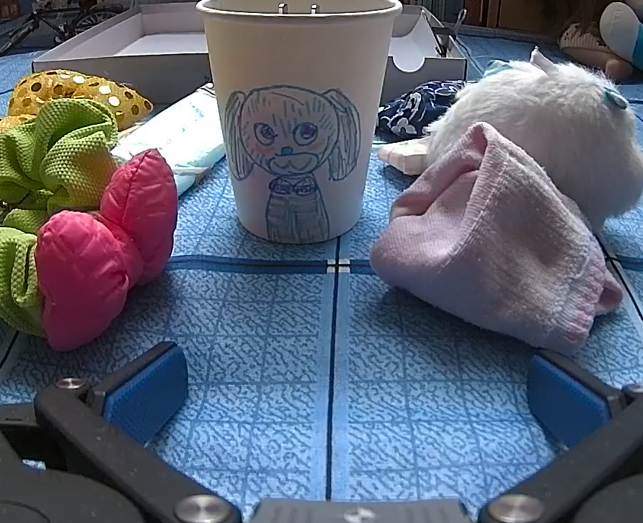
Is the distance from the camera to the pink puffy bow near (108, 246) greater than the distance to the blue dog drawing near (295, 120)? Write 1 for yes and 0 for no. 0
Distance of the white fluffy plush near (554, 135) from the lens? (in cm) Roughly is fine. About 18 centimetres.
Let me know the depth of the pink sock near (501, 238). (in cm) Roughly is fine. About 16 centimetres.
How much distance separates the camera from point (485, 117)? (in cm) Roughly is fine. About 19 centimetres.
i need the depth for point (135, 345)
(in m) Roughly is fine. About 0.17 metres.
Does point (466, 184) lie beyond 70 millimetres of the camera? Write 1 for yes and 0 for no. 1
